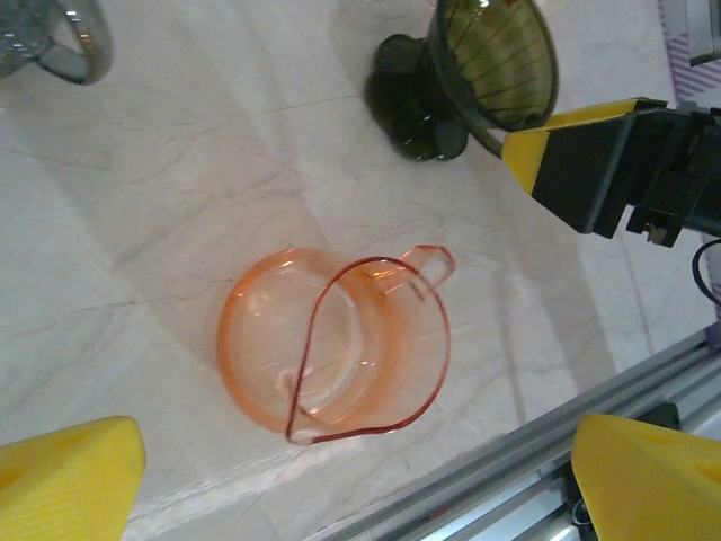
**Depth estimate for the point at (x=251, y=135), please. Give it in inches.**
10.2 in

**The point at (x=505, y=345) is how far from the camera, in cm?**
35.4 cm

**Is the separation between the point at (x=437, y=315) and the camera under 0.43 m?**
Yes

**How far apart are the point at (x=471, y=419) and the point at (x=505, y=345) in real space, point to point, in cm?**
6.7 cm

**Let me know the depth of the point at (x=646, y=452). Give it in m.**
0.072 m

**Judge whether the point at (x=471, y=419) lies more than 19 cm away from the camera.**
Yes

